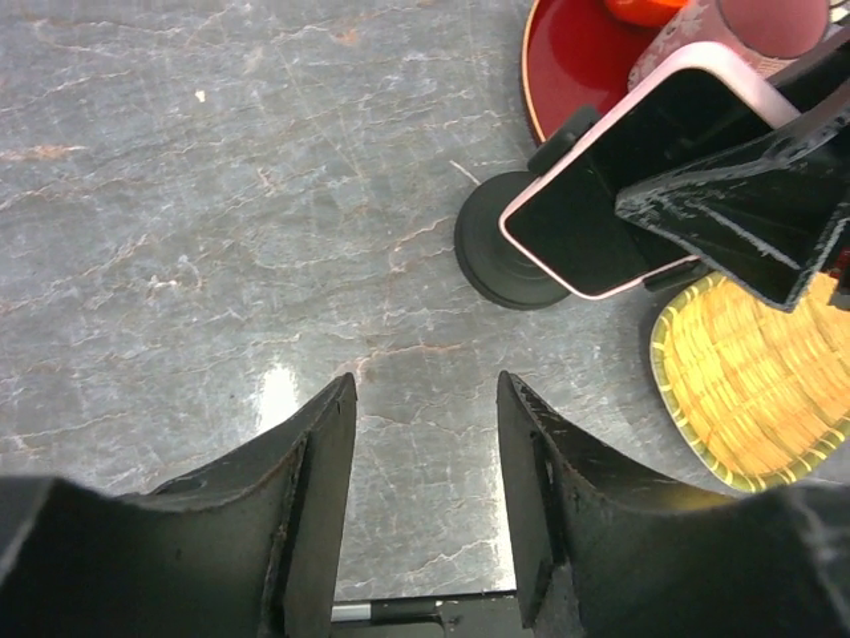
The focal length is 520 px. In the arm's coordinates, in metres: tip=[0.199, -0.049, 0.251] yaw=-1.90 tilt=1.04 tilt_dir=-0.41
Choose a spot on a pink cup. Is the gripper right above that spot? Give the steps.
Pink cup: pixel (768, 32)
Going straight down, the gripper lands at: (384, 397)
Gap right in the picture: about 0.244 m
Gap up in the picture: about 0.236 m
Picture right, in the arm's axes = (cos(yaw), sin(yaw)) = (cos(-1.90), sin(-1.90)) = (-0.323, -0.946)
Picture up, in the arm's axes = (-sin(yaw), cos(yaw)) = (0.946, -0.323)
Move = gap right * picture right + gap up * picture up = 0.244 * (-0.323, -0.946) + 0.236 * (0.946, -0.323) = (0.144, -0.307) m
New position = tip + move = (0.199, -0.049) + (0.144, -0.307) = (0.343, -0.356) m
Distance to move = sqrt(0.144^2 + (-0.307)^2) = 0.339 m
Lined up (within 0.02 m)? 0.339 >= 0.02, so no
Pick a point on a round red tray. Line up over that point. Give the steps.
Round red tray: pixel (579, 52)
Going straight down, the gripper lands at: (384, 397)
Gap right in the picture: about 0.165 m
Gap up in the picture: about 0.296 m
Picture right, in the arm's axes = (cos(yaw), sin(yaw)) = (cos(-1.90), sin(-1.90)) = (-0.323, -0.946)
Picture up, in the arm's axes = (-sin(yaw), cos(yaw)) = (0.946, -0.323)
Move = gap right * picture right + gap up * picture up = 0.165 * (-0.323, -0.946) + 0.296 * (0.946, -0.323) = (0.227, -0.252) m
New position = tip + move = (0.199, -0.049) + (0.227, -0.252) = (0.426, -0.301) m
Distance to move = sqrt(0.227^2 + (-0.252)^2) = 0.339 m
Already lined up (within 0.02 m)? 0.339 >= 0.02, so no
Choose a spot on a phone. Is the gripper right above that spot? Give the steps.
Phone: pixel (704, 103)
Going straight down, the gripper lands at: (384, 397)
Gap right in the picture: about 0.092 m
Gap up in the picture: about 0.093 m
Picture right, in the arm's axes = (cos(yaw), sin(yaw)) = (cos(-1.90), sin(-1.90)) = (-0.323, -0.946)
Picture up, in the arm's axes = (-sin(yaw), cos(yaw)) = (0.946, -0.323)
Move = gap right * picture right + gap up * picture up = 0.092 * (-0.323, -0.946) + 0.093 * (0.946, -0.323) = (0.058, -0.117) m
New position = tip + move = (0.199, -0.049) + (0.058, -0.117) = (0.257, -0.166) m
Distance to move = sqrt(0.058^2 + (-0.117)^2) = 0.131 m
Lined up (within 0.02 m)? 0.131 >= 0.02, so no
